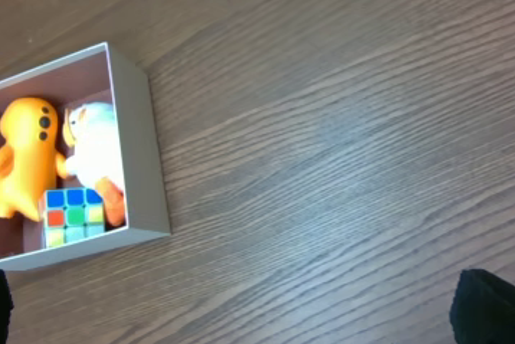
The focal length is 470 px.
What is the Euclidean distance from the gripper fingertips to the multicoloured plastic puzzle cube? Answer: around 410 mm
